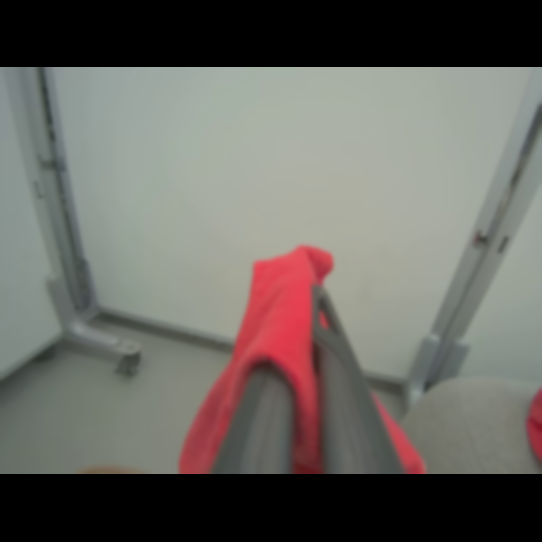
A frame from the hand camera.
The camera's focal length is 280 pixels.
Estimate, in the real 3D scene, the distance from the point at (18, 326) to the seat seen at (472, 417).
Around 92.3 centimeters.
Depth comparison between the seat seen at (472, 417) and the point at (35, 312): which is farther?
The point at (35, 312).
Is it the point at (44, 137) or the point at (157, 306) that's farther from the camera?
The point at (157, 306).
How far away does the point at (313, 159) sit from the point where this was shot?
Around 58.0 centimeters.
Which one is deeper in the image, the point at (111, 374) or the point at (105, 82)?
The point at (111, 374).
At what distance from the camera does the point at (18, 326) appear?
Around 66.9 centimeters.
